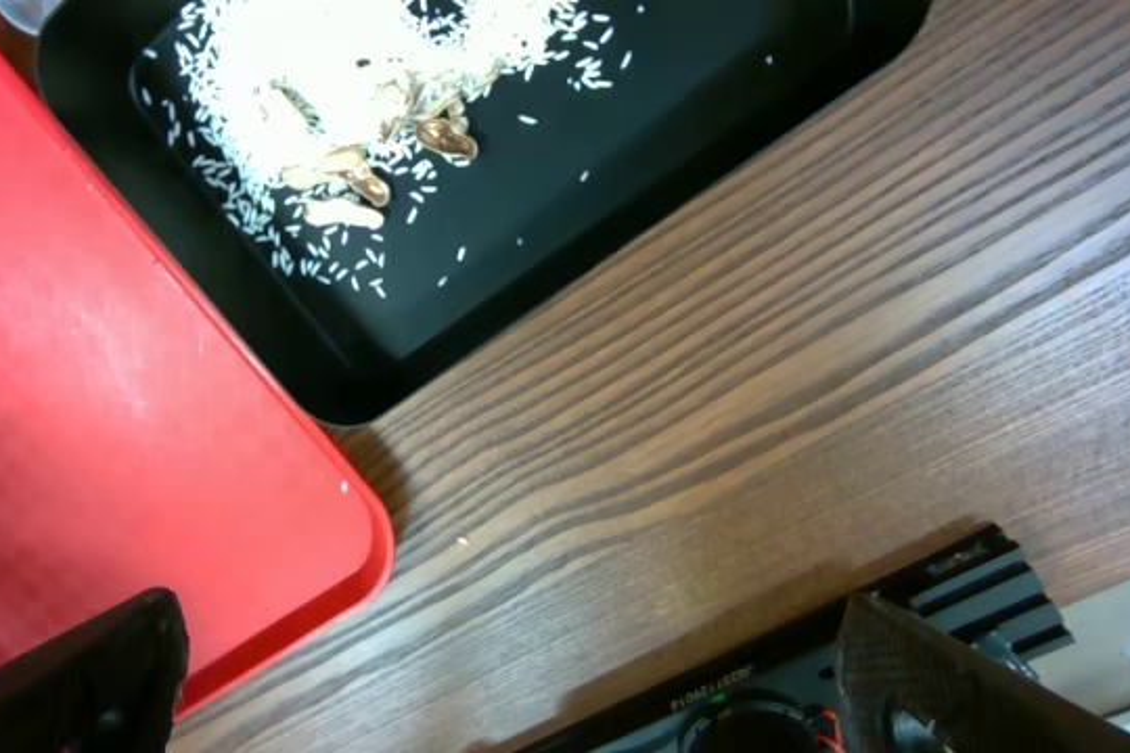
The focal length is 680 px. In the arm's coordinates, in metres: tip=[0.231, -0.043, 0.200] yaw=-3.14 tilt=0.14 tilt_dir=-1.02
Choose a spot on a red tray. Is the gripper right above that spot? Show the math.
Red tray: at (91, 463)
Spot straight below the gripper: (548, 306)
Offset right in the picture ≈ -0.231 m
Offset up in the picture ≈ -0.088 m
Picture right, in the arm's axes = (cos(yaw), sin(yaw)) = (cos(-3.14), sin(-3.14)) = (-1.000, -0.002)
Picture up, in the arm's axes = (-sin(yaw), cos(yaw)) = (0.002, -1.000)
Move = offset right × picture right + offset up × picture up = -0.231 × (-1.000, -0.002) + (-0.088) × (0.002, -1.000) = (0.231, 0.088) m
New position = tip + move = (0.231, -0.043) + (0.231, 0.088) = (0.462, 0.045) m
Distance to move = √(0.231² + 0.088²) = 0.247 m
Lined up (within 0.02 m)? 0.247 ≥ 0.02, so no
